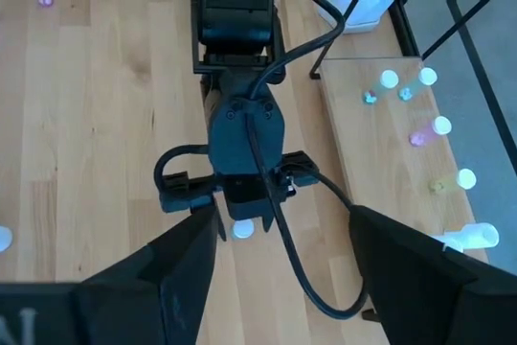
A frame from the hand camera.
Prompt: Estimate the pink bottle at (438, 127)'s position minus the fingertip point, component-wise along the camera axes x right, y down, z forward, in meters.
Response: (0.262, -0.077, 0.335)

